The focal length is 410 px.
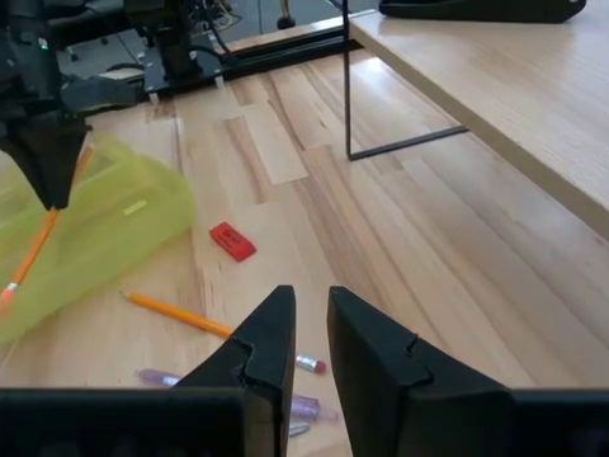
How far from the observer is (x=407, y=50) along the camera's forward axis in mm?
285

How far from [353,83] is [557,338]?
1.422ft

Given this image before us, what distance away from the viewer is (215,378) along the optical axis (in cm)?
6.0

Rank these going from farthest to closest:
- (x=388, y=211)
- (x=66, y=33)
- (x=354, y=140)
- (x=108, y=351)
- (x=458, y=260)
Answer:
1. (x=66, y=33)
2. (x=354, y=140)
3. (x=388, y=211)
4. (x=458, y=260)
5. (x=108, y=351)

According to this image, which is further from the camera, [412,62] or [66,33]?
[66,33]

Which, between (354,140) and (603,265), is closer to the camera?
(603,265)

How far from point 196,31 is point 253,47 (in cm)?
10.0

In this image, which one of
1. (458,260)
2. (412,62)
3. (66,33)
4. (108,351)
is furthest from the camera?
(66,33)

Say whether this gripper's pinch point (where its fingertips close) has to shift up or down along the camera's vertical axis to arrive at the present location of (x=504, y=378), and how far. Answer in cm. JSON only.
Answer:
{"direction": "down", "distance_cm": 7.5}

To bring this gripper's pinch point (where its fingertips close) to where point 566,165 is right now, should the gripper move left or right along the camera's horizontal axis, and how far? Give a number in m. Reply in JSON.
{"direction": "right", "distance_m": 0.108}

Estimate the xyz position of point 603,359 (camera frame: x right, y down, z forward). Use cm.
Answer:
(18.7, 8.3, 26.9)

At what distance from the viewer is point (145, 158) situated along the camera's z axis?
442mm

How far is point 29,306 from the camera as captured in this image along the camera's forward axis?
320mm

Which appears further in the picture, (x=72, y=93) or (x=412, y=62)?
(x=72, y=93)

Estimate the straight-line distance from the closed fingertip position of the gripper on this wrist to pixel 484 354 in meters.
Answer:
0.214

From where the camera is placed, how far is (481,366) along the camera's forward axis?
0.273 metres

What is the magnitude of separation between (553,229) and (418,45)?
7.56 inches

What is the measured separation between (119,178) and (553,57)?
0.414 meters

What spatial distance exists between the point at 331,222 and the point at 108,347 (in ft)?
0.712

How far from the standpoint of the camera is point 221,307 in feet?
1.071

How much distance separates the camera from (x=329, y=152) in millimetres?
473

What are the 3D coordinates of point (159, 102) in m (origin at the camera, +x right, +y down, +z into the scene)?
(-0.226, -0.196, 0.625)

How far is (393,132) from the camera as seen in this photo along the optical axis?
0.490 meters

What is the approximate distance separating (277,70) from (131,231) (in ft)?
1.359

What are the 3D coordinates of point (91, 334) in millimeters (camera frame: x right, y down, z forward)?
(-171, 85, 318)

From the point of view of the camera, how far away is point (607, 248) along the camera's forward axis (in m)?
0.335

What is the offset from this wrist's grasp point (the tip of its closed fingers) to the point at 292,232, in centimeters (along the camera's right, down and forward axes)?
(-1.5, -1.5, 27.3)
